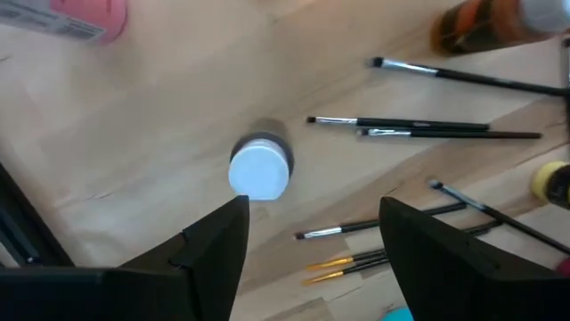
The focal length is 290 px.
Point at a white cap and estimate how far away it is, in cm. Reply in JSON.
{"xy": [258, 174], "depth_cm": 12.5}
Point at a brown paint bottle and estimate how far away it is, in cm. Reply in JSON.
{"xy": [485, 25], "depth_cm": 15.2}
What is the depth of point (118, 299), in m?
0.037
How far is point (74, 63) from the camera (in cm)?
20.4
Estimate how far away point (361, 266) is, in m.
0.248
